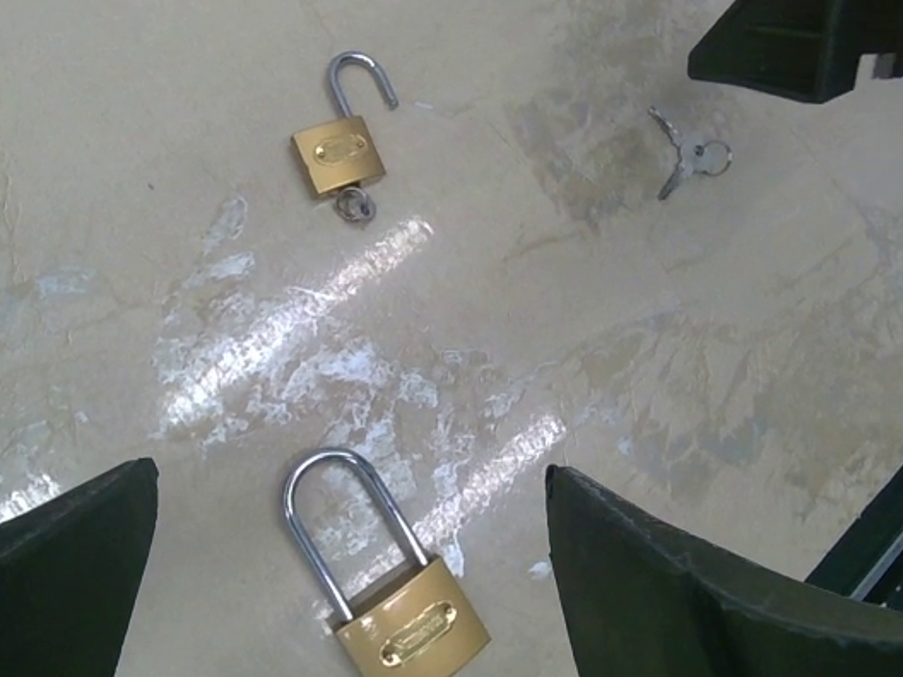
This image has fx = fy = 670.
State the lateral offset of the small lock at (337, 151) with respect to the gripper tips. 1.3 cm left
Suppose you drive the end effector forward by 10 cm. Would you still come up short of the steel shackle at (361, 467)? no
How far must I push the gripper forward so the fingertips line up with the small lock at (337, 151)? 20.2 cm
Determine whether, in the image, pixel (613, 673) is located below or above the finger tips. below
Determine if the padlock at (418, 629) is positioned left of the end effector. no
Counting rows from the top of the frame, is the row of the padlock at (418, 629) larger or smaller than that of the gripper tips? larger
